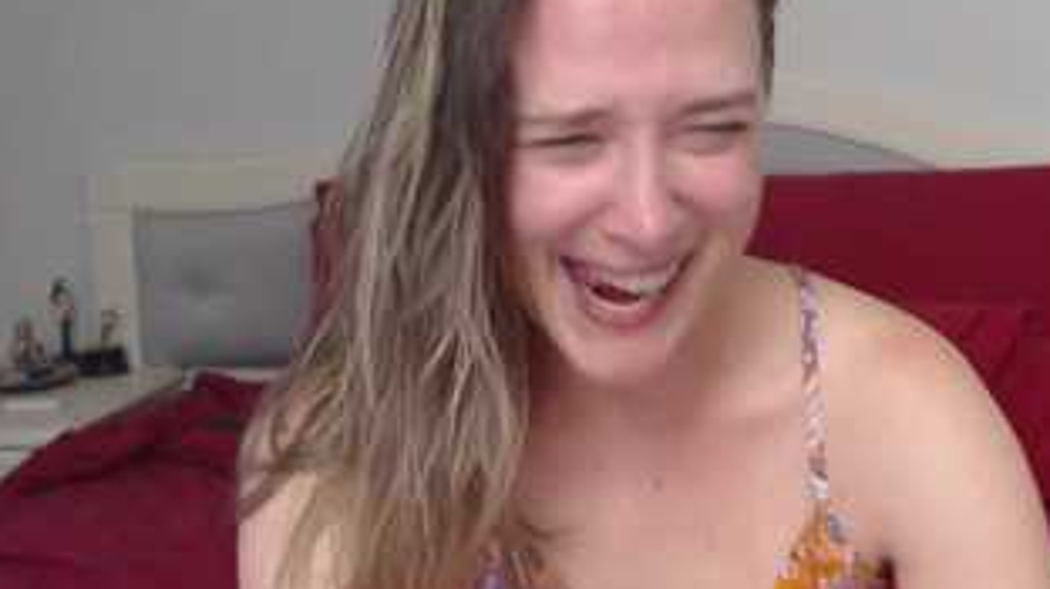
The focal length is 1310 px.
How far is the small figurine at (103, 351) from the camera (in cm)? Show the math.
Opposite edges: (102, 310), (102, 376)
Actual size: about 12.4 cm
Apparent size = 376 - 310 = 66 px
Depth = focal length * actual size / apparent size = 1310 * 12.4 / 66 = 246.1 cm
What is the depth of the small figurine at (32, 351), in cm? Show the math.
Opposite edges: (28, 318), (28, 378)
Actual size: about 11.1 cm
Apparent size = 378 - 318 = 60 px
Depth = focal length * actual size / apparent size = 1310 * 11.1 / 60 = 242.3 cm
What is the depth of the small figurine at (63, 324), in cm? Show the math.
Opposite edges: (57, 277), (71, 359)
Actual size: about 15.6 cm
Apparent size = sqrt((71 - 57)^2 + (359 - 277)^2) = 83 px
Depth = focal length * actual size / apparent size = 1310 * 15.6 / 83 = 246.2 cm
